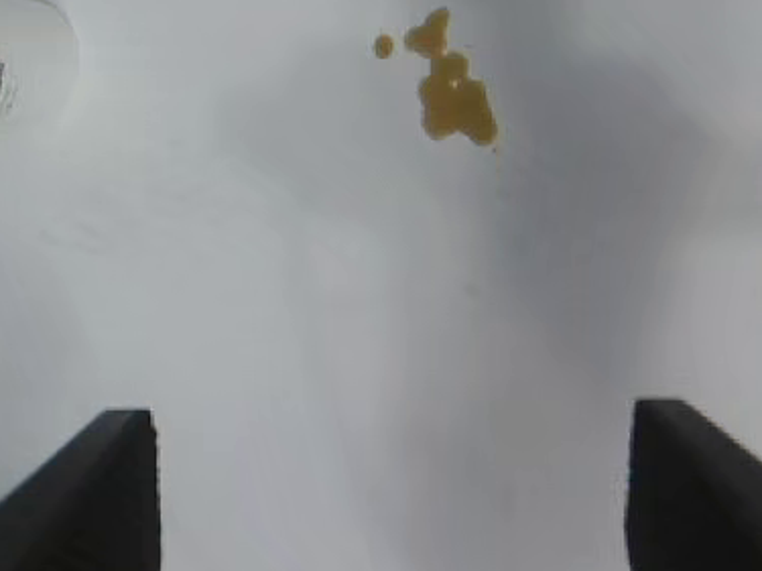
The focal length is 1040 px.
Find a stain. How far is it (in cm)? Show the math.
Position in the image: (454, 100)
Opposite edges: (425, 19), (463, 135)
Apparent size = √((463 − 425)² + (135 − 19)²) = 122 px
Physical size ≈ 4.3 cm
Depth = focal length × physical size / apparent size = 1040 × 4.3 / 122 = 36.7 cm
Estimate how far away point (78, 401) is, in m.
0.44
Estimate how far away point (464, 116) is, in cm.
35.0
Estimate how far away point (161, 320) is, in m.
0.42
